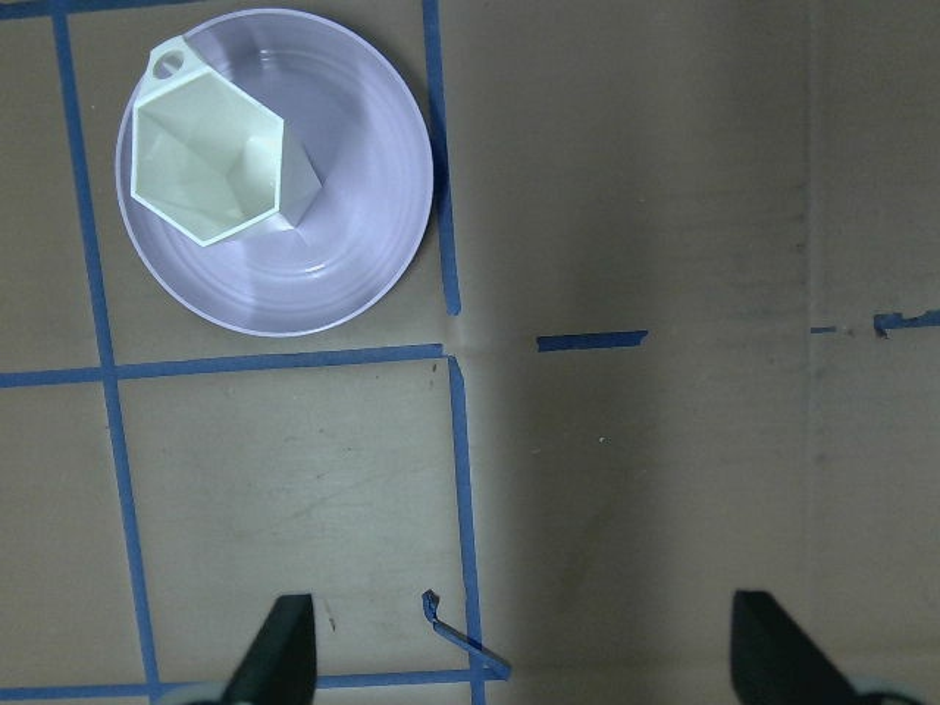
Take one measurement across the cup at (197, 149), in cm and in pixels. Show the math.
Actual size: about 10.7 cm
Endpoints: (137, 99), (290, 227)
Size in the image = sqrt((290 - 137)^2 + (227 - 99)^2) = 199 px
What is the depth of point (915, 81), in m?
0.429
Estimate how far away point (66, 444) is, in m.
0.479
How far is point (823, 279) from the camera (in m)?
0.449
